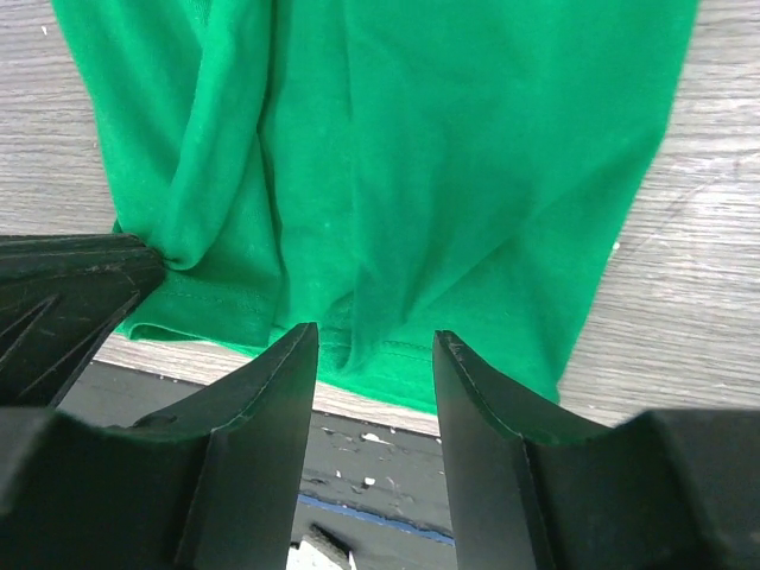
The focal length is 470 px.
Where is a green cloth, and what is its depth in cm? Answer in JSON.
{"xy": [388, 171], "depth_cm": 15.5}
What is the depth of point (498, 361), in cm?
17.2
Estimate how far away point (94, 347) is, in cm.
15.3
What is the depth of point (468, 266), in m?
0.16
